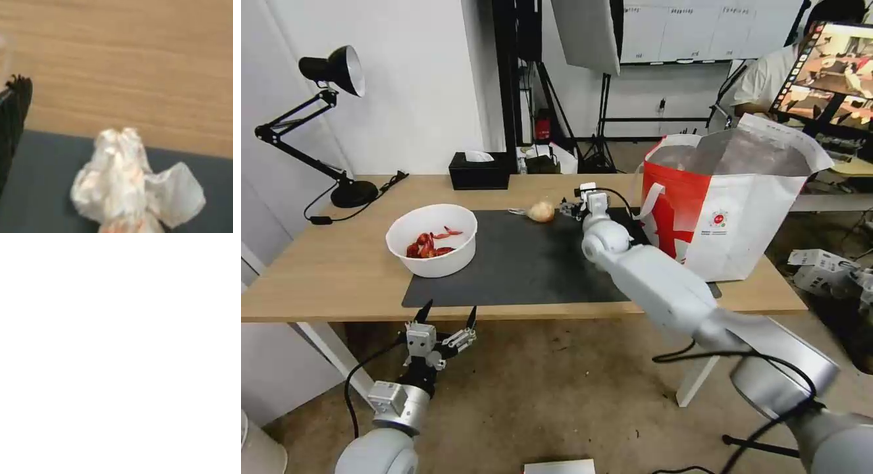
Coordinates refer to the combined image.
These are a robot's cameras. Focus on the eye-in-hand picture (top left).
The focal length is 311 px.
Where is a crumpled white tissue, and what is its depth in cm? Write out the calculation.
Location: (136, 206)
Edges: (73, 180), (164, 230)
Span in the image = √((164 - 73)² + (230 - 180)²) = 104 px
Real span ≈ 5.2 cm
Depth = focal length · real span / span in the image = 311 · 5.2 / 104 = 15.6 cm
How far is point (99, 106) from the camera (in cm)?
22.8
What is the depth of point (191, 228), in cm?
17.8
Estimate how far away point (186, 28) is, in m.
0.31
